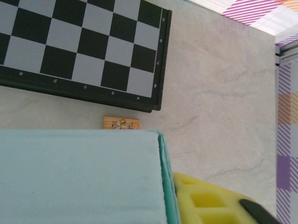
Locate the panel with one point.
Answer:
(79, 177)

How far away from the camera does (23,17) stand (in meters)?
0.237

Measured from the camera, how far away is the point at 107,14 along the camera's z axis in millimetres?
278

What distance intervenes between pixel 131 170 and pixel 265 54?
0.527 metres

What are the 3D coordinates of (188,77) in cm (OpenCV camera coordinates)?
(8.5, -7.0, 37.2)

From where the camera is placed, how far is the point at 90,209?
2.31 inches

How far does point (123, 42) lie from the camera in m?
0.284

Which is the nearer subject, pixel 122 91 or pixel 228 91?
pixel 122 91

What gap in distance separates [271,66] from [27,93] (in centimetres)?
54.7

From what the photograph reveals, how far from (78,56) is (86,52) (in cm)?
1.3

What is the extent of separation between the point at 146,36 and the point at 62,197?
284mm

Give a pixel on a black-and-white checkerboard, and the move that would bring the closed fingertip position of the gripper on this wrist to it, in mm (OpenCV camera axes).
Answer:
(84,46), offset (-92, -129, 169)

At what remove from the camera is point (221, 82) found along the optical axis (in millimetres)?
402

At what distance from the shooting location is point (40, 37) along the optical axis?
0.242 metres

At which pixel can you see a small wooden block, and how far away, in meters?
(121, 123), 0.298 meters

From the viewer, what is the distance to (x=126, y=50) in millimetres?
285

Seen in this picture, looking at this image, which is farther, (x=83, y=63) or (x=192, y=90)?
(x=192, y=90)

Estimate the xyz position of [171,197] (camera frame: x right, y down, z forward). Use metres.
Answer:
(0.009, 0.031, 0.066)

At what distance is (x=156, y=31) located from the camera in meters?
0.307

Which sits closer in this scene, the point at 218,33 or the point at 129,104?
the point at 129,104
